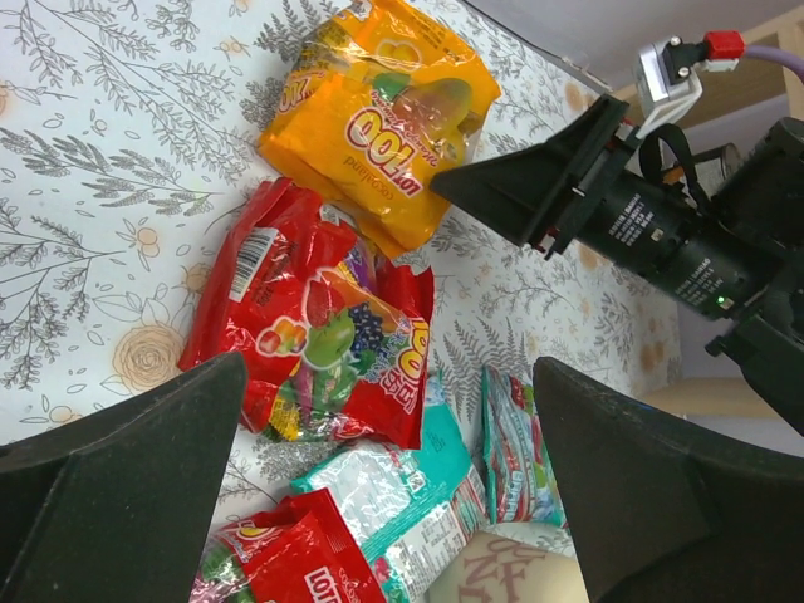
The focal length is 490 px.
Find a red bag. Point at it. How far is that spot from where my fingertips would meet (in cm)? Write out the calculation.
Where the fingertips would meet: pixel (387, 365), depth ≈ 14.9 cm
Red bag: pixel (333, 351), depth ≈ 29.9 cm
Ahead = object depth − fingertip depth = 29.9 − 14.9 = 15.0 cm
Right of the fingertips ≈ -3.4 cm
Down from the fingertips ≈ 0.9 cm
Straight-line distance = √(ahead² + right² + down²) = √(15.0² + (-3.4)² + 0.9²) = 15.4 cm
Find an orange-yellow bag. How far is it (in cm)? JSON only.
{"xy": [390, 94], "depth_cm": 32.3}
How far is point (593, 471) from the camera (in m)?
0.105
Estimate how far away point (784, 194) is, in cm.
25.8
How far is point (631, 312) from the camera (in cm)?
64.5
